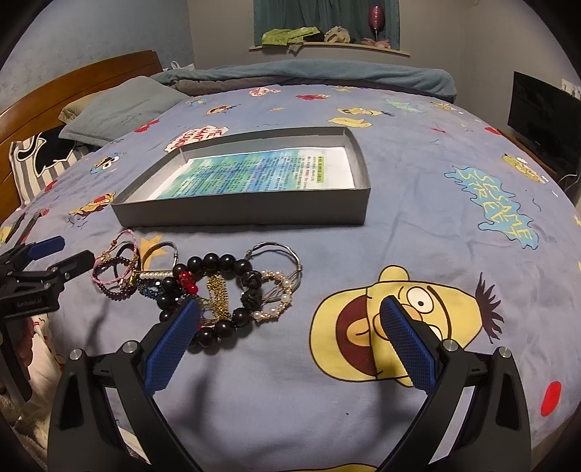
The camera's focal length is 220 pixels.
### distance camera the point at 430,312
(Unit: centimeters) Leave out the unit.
12.7

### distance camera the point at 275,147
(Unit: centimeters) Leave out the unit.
33.3

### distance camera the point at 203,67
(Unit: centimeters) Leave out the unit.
181.6

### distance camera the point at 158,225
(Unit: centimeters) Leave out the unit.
22.1

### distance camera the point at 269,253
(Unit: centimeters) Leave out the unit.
17.9

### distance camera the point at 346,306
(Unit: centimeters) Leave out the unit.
14.1

